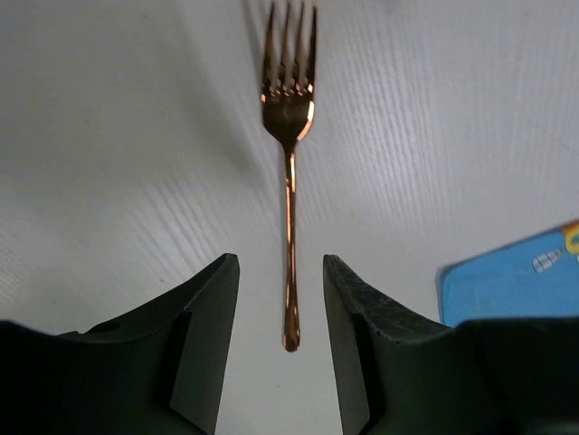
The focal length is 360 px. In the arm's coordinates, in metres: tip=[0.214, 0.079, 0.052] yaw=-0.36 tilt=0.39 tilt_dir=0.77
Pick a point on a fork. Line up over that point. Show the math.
Fork: pixel (286, 99)
Spot straight below the gripper: (266, 212)
Gap right in the image ≈ 0.010 m
Gap up in the image ≈ 0.058 m
Image right, in the arm's axes = (cos(yaw), sin(yaw)) = (cos(-0.36), sin(-0.36)) = (0.936, -0.352)
Image up, in the arm's axes = (-sin(yaw), cos(yaw)) = (0.352, 0.936)
Move = gap right × image right + gap up × image up = 0.010 × (0.936, -0.352) + 0.058 × (0.352, 0.936) = (0.030, 0.051) m
New position = tip + move = (0.214, 0.079) + (0.030, 0.051) = (0.244, 0.130) m
Length of the move = √(0.030² + 0.051²) = 0.059 m
Lined up before the move (within 0.02 m)? 0.059 ≥ 0.02, so no
